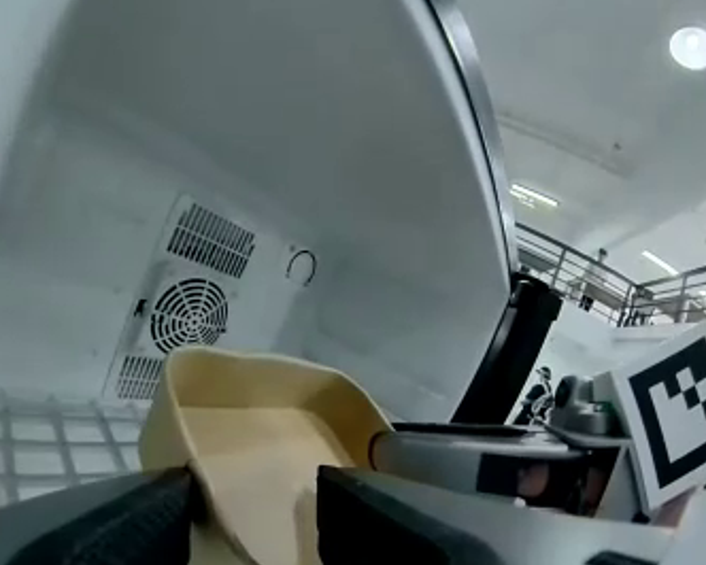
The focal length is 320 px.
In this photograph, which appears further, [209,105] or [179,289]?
[179,289]

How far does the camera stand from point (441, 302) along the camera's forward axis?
0.351 meters

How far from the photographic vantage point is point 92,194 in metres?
0.175

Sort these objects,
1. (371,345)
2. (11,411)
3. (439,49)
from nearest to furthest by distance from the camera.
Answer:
(439,49) < (11,411) < (371,345)

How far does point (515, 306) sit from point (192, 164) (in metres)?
0.342

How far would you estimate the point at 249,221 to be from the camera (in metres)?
0.300

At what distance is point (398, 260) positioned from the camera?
0.347 metres

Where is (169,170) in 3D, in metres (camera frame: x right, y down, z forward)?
(-0.140, -0.093, 0.220)

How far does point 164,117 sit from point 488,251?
23.8 cm

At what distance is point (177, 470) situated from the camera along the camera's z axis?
0.263 ft

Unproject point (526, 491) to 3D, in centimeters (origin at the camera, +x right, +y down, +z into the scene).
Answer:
(9.7, 10.4, 14.8)

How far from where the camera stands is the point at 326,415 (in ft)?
0.618

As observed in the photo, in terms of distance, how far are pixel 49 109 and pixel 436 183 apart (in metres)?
0.237

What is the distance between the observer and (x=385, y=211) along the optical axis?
23.6 cm

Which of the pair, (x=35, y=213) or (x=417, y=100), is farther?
(x=35, y=213)

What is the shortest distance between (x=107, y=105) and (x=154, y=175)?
64mm

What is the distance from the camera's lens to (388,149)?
153 mm

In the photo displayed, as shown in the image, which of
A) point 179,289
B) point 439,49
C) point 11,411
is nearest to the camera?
point 439,49

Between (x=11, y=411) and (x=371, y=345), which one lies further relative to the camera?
(x=371, y=345)

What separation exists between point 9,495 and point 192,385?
116 millimetres

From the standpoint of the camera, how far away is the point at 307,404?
180 mm

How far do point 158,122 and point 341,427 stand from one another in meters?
0.243

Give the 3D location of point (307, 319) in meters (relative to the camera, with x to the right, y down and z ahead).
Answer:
(-0.056, 0.047, 0.404)
